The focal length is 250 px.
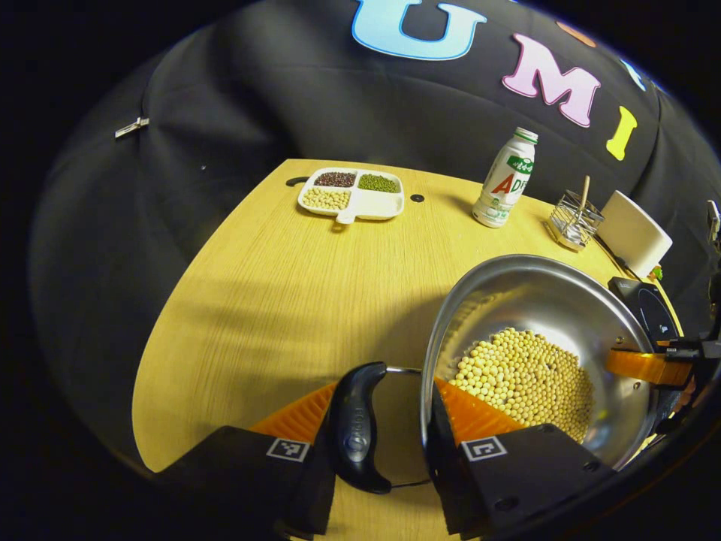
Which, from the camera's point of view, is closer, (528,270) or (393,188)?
(528,270)

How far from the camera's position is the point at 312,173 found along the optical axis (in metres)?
0.43

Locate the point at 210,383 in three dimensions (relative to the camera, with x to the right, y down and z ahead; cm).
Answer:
(-12.6, 10.2, 14.8)

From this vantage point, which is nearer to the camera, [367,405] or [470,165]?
[367,405]

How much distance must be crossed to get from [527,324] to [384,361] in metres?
0.16

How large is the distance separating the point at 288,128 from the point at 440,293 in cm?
51.6

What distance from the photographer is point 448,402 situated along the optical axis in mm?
96

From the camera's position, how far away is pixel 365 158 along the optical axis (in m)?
0.53

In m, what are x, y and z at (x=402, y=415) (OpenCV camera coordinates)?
(0.028, 0.121, 0.145)

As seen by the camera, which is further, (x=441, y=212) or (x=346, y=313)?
(x=441, y=212)

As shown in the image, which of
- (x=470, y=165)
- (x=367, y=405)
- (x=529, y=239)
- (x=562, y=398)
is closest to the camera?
(x=367, y=405)

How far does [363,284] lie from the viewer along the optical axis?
0.799ft

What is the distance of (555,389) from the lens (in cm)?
14.5

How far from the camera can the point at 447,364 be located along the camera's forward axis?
0.17 metres

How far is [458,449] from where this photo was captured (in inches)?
2.29

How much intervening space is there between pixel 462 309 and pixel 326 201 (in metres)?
0.25

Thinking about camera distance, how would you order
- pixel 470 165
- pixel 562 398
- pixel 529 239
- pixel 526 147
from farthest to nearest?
1. pixel 470 165
2. pixel 529 239
3. pixel 526 147
4. pixel 562 398

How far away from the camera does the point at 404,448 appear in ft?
0.41

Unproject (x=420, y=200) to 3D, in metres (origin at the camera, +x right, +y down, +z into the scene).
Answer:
(0.102, -0.139, 0.394)

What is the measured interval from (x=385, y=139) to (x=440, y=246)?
1.250ft

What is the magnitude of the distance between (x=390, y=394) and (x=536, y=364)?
0.15 m

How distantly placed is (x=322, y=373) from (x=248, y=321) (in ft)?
0.28

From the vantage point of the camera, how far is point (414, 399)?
0.15m
